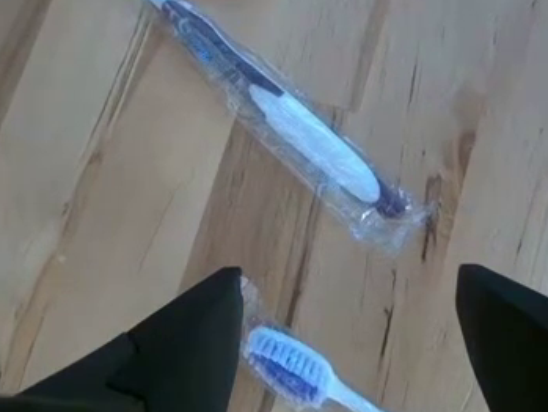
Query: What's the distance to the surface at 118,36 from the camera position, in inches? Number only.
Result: 8.0
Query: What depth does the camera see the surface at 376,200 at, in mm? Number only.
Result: 179
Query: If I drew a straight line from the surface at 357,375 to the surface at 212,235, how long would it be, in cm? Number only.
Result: 7.0
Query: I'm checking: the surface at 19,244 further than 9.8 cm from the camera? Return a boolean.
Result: True
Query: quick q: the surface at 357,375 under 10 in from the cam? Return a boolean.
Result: True
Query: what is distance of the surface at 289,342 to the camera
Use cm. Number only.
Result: 16.8
